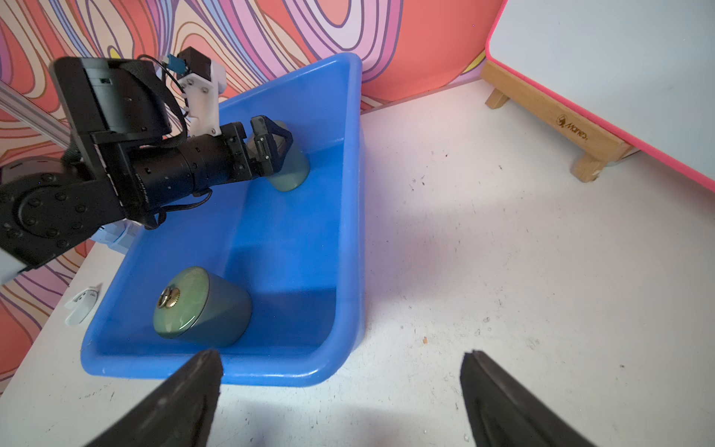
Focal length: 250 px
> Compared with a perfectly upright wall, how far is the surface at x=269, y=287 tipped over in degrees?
89
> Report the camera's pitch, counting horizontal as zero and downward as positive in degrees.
53
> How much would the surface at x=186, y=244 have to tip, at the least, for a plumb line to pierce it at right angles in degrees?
83
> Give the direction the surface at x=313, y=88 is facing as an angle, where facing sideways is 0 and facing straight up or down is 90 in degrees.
10
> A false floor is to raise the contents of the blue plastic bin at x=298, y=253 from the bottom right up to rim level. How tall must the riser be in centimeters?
12.5
